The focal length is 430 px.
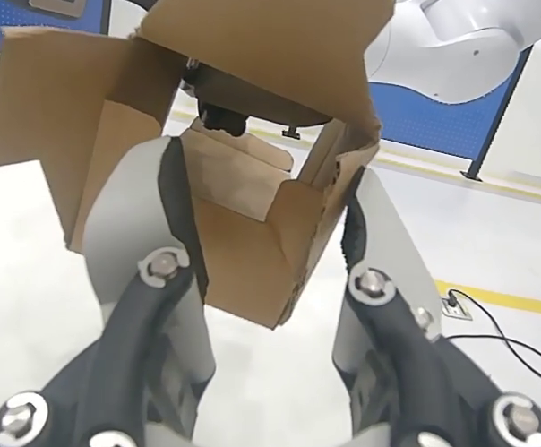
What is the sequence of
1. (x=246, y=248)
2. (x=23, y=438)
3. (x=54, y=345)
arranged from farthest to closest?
(x=54, y=345)
(x=246, y=248)
(x=23, y=438)

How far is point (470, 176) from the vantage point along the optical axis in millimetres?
3323

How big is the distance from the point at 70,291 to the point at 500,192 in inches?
132.12

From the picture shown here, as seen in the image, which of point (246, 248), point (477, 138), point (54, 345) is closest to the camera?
point (246, 248)

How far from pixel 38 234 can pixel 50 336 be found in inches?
6.21

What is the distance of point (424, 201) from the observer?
2.665 meters

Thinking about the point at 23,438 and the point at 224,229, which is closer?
the point at 23,438

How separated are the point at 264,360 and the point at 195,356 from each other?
33.8 cm

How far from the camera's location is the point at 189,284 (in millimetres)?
87

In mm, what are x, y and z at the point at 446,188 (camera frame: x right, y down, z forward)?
(1232, -243, 2971)

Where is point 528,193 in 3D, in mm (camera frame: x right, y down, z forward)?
(2009, -225, 3265)

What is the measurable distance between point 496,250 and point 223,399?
7.357ft

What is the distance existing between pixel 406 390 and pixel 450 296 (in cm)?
183.0

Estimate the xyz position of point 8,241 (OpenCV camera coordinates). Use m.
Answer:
(-0.280, 0.019, 0.458)

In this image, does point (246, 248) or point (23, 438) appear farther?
point (246, 248)

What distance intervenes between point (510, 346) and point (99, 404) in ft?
5.855

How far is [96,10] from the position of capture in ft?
9.005

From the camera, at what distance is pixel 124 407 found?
69mm

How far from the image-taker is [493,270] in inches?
80.43

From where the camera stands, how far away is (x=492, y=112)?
3088mm

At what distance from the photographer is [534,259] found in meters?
2.245

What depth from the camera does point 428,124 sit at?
317.1cm

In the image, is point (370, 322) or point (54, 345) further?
point (54, 345)
